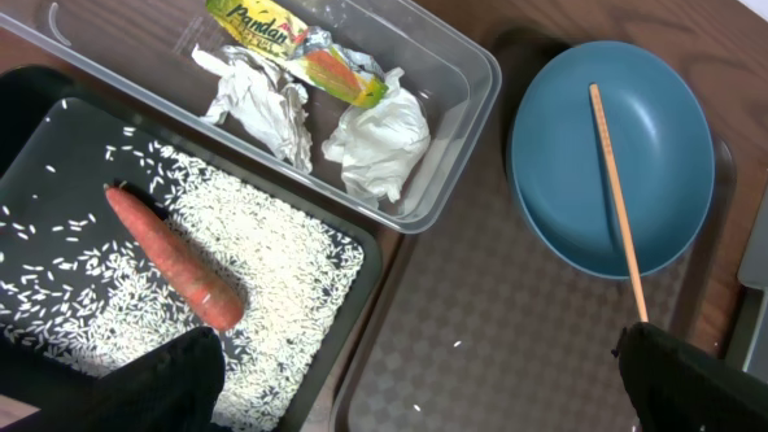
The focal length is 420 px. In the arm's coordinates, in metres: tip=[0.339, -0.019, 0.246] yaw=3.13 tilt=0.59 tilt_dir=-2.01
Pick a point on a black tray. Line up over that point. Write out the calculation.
Black tray: at (53, 147)
Spot straight below the gripper: (331, 261)
Error right in the picture ≈ -0.194 m
Error up in the picture ≈ 0.080 m
Picture right, in the arm's axes = (cos(yaw), sin(yaw)) = (cos(3.13), sin(3.13)) = (-1.000, 0.012)
Picture up, in the arm's axes = (-sin(yaw), cos(yaw)) = (-0.012, -1.000)
Move = error right × picture right + error up × picture up = -0.194 × (-1.000, 0.012) + 0.080 × (-0.012, -1.000) = (0.193, -0.082) m
Goal = tip + move = (0.339, -0.019) + (0.193, -0.082) = (0.532, -0.101) m
Length of the move = √(0.193² + (-0.082)²) = 0.210 m
Lined up before the move (within 0.02 m)? 0.210 ≥ 0.02, so no
